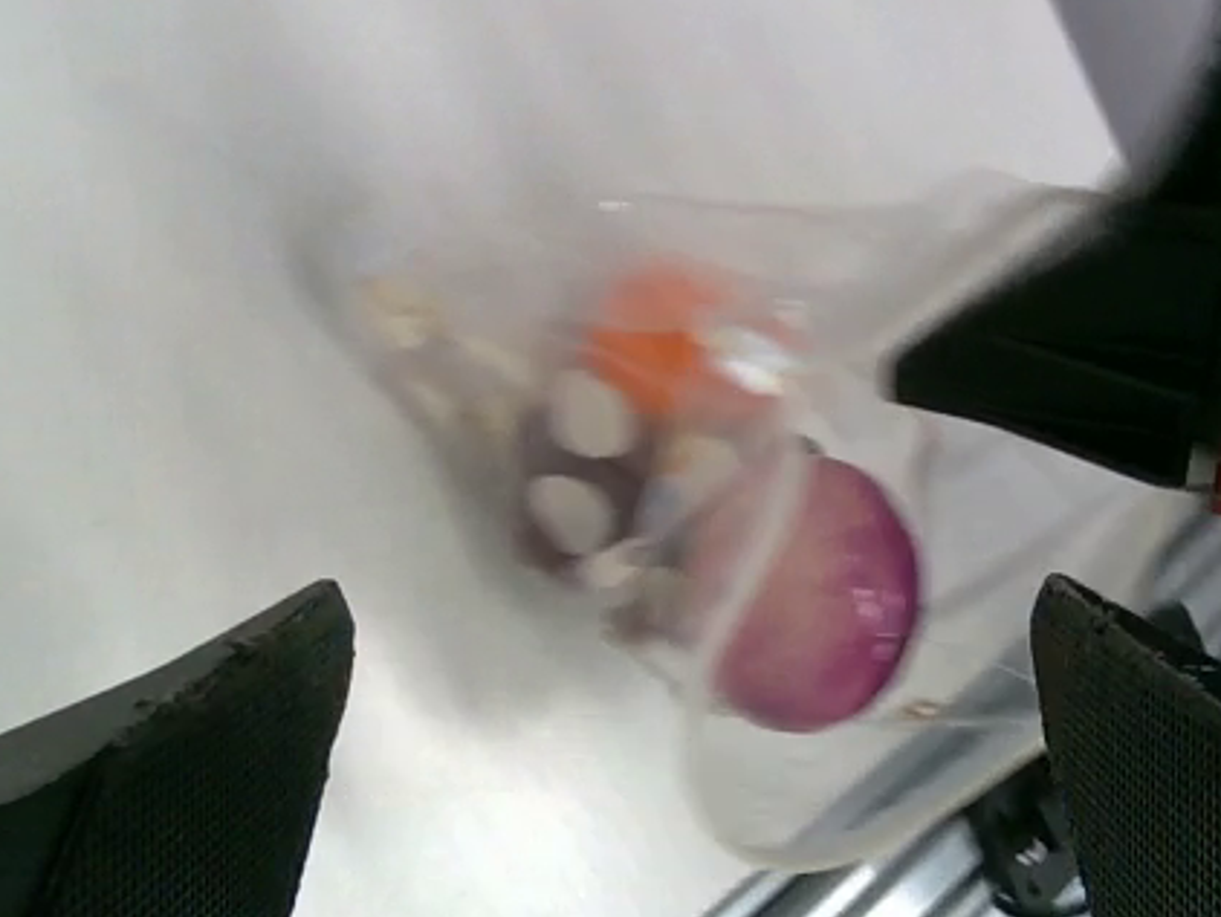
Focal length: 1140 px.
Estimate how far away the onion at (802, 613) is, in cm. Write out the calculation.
Physical span ≈ 7.5 cm
Endpoints: (802, 461), (802, 730)
Span in pixels = 730 − 461 = 269 px
Distance from the camera = focal length × physical span / span in pixels = 1140 × 7.5 / 269 = 31.8 cm
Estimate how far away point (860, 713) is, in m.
0.31
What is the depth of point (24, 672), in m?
0.34
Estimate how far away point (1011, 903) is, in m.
0.52
